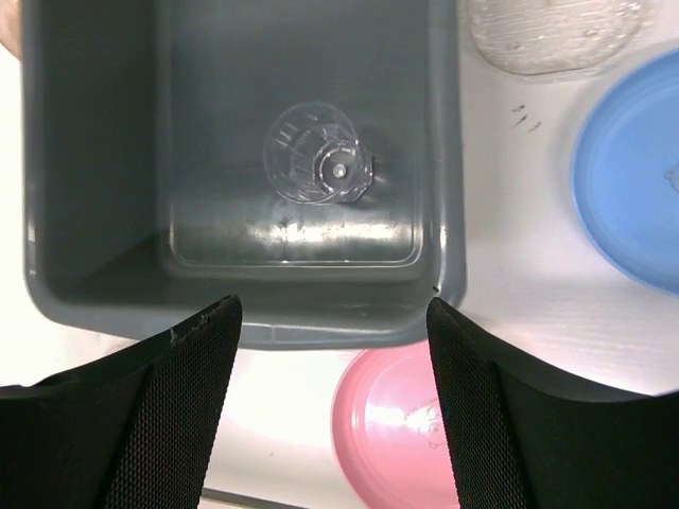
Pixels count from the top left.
<question>What's the z-distance of the point at (x=533, y=203) from the camera? Reply in plain English.</question>
<answer>In camera coordinates, the point at (x=533, y=203) has a depth of 37.3 cm.</answer>
<question>What's the z-distance of the point at (x=284, y=445) from the camera? Reply in plain English.</question>
<answer>In camera coordinates, the point at (x=284, y=445) has a depth of 44.9 cm.</answer>
<question>What's the z-distance of the point at (x=67, y=463) from the camera? Reply in plain English.</question>
<answer>In camera coordinates, the point at (x=67, y=463) has a depth of 6.0 cm.</answer>
<question>What's the z-distance of the point at (x=530, y=117) from the camera? Reply in plain English.</question>
<answer>In camera coordinates, the point at (x=530, y=117) has a depth of 37.3 cm.</answer>
<question>What's the z-distance of the point at (x=126, y=119) from the camera? Reply in plain English.</question>
<answer>In camera coordinates, the point at (x=126, y=119) has a depth of 43.9 cm.</answer>
<question>What's the z-distance of the point at (x=399, y=298) from the camera? Reply in plain English.</question>
<answer>In camera coordinates, the point at (x=399, y=298) has a depth of 33.7 cm.</answer>
